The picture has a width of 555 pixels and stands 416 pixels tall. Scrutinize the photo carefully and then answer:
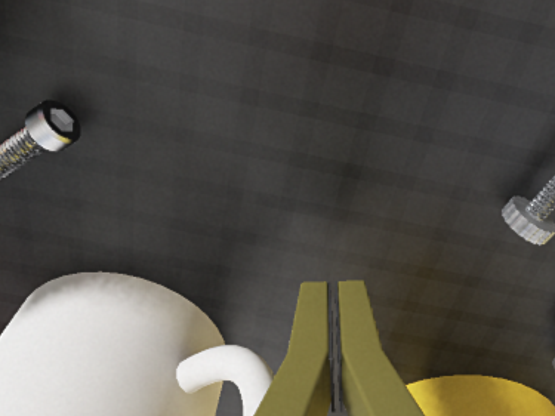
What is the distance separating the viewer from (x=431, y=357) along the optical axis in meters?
0.186

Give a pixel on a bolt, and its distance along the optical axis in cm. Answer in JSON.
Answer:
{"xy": [14, 153], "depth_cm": 14.2}

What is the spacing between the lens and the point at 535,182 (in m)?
0.139

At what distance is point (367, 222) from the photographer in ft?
0.505

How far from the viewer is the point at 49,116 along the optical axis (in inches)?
5.32

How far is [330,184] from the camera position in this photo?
147 millimetres

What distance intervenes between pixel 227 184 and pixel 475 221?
0.240 ft

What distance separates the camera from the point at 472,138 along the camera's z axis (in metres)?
0.133

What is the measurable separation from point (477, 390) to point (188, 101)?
0.460 feet

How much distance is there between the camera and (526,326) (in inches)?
6.76

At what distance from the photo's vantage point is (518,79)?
0.123 metres

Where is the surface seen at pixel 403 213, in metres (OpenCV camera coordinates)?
(0.037, 0.002, 0.150)

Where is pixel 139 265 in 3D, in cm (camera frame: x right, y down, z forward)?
(-4.4, 1.8, 17.5)
